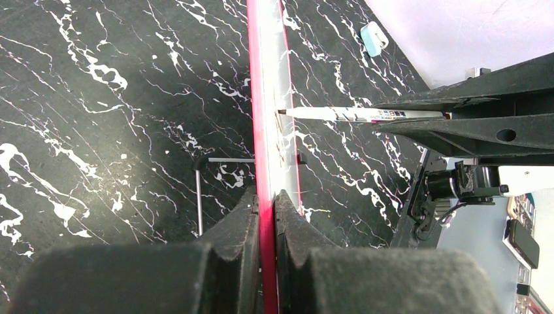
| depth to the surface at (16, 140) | 27.5 centimetres |
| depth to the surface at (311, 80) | 50.0 centimetres |
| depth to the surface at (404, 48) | 68.0 centimetres |
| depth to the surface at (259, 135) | 12.9 centimetres |
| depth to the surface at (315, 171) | 46.7 centimetres |
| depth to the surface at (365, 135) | 55.0 centimetres |
